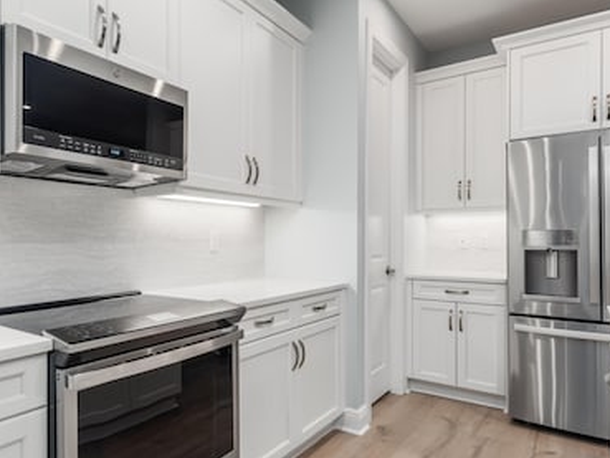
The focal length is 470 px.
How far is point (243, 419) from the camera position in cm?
206

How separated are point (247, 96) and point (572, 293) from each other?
7.57ft

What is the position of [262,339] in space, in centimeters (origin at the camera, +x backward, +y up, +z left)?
(-217, -51, 21)

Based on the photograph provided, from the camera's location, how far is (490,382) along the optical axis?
11.6ft

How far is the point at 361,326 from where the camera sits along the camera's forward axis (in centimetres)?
297

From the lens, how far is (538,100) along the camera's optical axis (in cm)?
334

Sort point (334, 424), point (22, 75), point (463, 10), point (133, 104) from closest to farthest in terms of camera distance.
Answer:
point (22, 75) < point (133, 104) < point (334, 424) < point (463, 10)

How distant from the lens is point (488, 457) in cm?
278

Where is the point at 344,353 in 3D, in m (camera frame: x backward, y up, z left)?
(-2.94, -0.76, -0.22)

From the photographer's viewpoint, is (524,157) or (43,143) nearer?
(43,143)

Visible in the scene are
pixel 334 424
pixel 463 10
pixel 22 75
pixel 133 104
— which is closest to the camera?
pixel 22 75

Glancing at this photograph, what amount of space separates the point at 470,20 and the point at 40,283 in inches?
142

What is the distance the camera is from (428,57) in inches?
177

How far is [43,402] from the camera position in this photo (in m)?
1.21

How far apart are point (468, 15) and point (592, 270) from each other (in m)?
2.03

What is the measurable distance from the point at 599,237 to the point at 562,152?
1.79 ft

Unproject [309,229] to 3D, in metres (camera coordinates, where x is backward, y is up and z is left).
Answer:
(-3.08, 0.00, -0.01)

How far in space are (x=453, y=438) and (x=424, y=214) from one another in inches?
72.3

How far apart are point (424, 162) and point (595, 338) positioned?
1692 millimetres

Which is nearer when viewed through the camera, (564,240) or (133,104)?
(133,104)

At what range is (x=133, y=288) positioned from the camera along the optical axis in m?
2.18

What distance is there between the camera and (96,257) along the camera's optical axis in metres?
2.00

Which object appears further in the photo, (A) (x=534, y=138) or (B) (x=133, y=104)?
(A) (x=534, y=138)
